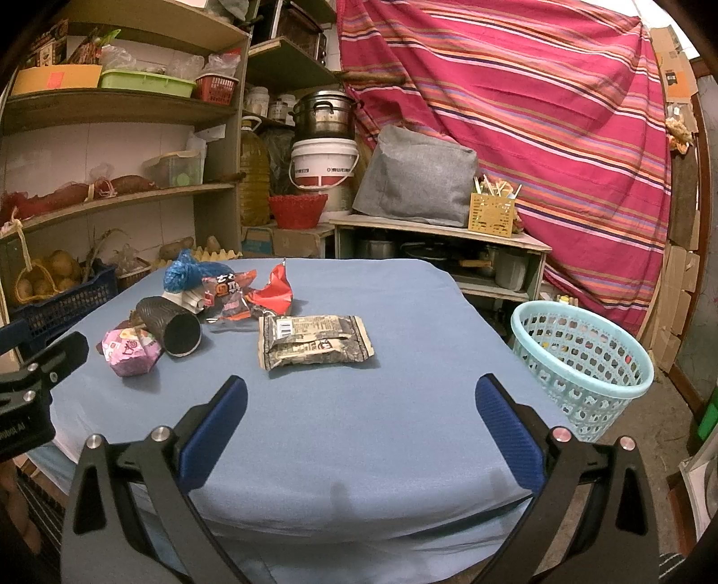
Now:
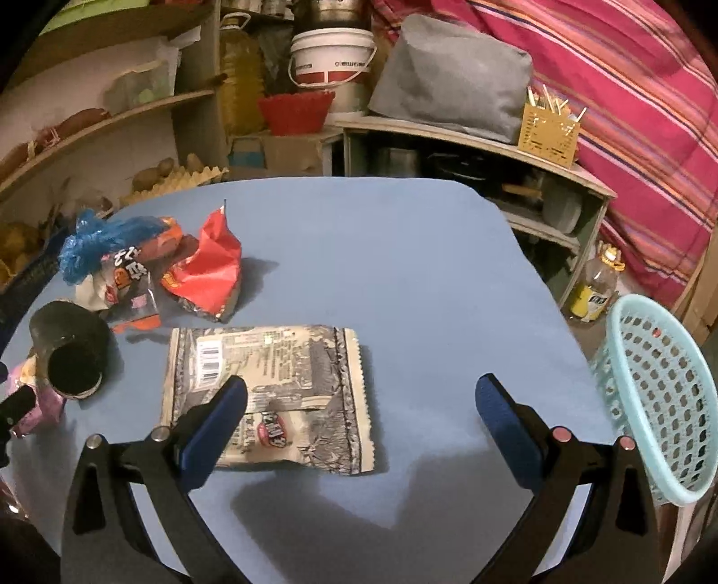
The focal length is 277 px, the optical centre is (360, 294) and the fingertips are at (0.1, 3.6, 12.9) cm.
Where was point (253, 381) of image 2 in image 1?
[313, 331]
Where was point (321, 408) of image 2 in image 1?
[348, 338]
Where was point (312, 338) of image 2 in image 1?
[339, 318]
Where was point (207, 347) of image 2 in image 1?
[283, 323]
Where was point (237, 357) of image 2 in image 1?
[301, 327]
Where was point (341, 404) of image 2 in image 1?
[356, 338]
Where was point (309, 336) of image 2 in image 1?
[338, 317]
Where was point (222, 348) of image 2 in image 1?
[292, 323]
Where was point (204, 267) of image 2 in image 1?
[272, 293]
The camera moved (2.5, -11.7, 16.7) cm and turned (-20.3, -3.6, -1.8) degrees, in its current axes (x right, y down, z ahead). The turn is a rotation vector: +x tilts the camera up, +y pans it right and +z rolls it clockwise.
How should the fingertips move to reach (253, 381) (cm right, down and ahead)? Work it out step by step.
In image 1: (313, 331)
Lens distortion: small
With the camera's turn undone = (313, 331) rotated by (20.3, 3.6, 1.8) degrees = (331, 230)
Parallax in y = 230 - 381 = -151 px
Pixels from centre = 230 - 294 = -64 px
Depth = (focal length · move down - pixels from centre · move ahead) / parallax = (277 · (-11.7) - (-64) · 16.7) / (-151) = (-3240.9 - (-1068.8)) / (-151) = -2172.1 / (-151) = 14.4 cm
Right of the camera ≈ -6.1 cm
Down from the camera ≈ 4.9 cm
From the fingertips = (right, down, depth) - fingertips = (-6.1, 4.9, 14.4) - (0.1, 3.6, 12.9) = (-6.2, 1.3, 1.5) cm
If I closed now, would that point be between the fingertips? no
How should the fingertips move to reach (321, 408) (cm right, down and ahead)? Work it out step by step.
In image 1: (348, 338)
Lens distortion: small
With the camera's turn undone = (348, 338) rotated by (20.3, 3.6, 1.8) degrees = (366, 239)
Parallax in y = 239 - 408 = -169 px
Pixels from centre = 239 - 294 = -55 px
Depth = (focal length · move down - pixels from centre · move ahead) / parallax = (277 · (-11.7) - (-55) · 16.7) / (-169) = (-3240.9 - (-918.5)) / (-169) = -2322.4 / (-169) = 13.7 cm
Right of the camera ≈ -2.0 cm
Down from the camera ≈ 6.0 cm
From the fingertips = (right, down, depth) - fingertips = (-2.0, 6.0, 13.7) - (0.1, 3.6, 12.9) = (-2.1, 2.4, 0.8) cm
If I closed now, would that point be between the fingertips? no
